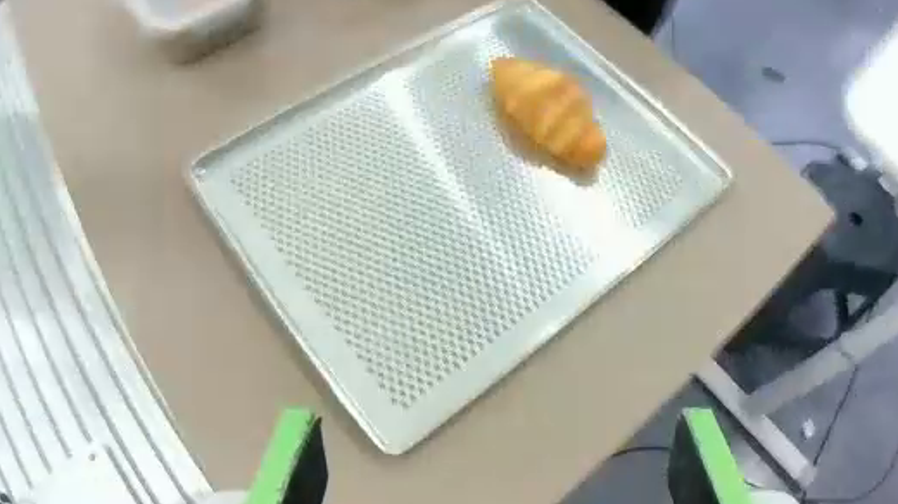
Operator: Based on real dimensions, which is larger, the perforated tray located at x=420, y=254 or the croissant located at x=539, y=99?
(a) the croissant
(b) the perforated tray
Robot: (b) the perforated tray
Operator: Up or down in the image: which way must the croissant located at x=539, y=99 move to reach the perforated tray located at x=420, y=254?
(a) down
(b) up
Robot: (a) down
